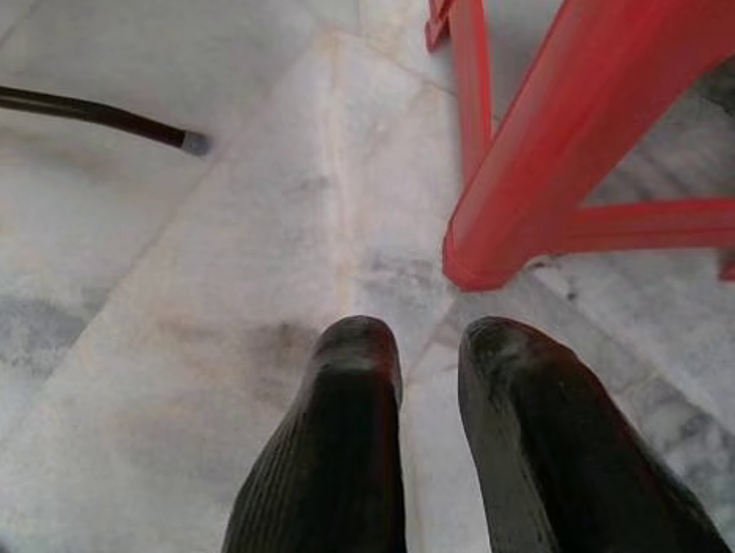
> distance from camera to the spot at pixel 222,441? Reply in plain English.
0.655 m or so.
> What depth would a depth sensor at the camera report for the spot at pixel 255,16? Reply in plain English.
I'd say 0.786 m.
> How far does the spot at pixel 36,169 lie from the point of view of this shot? Reply in plain English.
It's about 0.733 m away.
> Need depth of the spot at pixel 192,437 from the camera. Reply in plain English.
Estimated at 0.655 m.
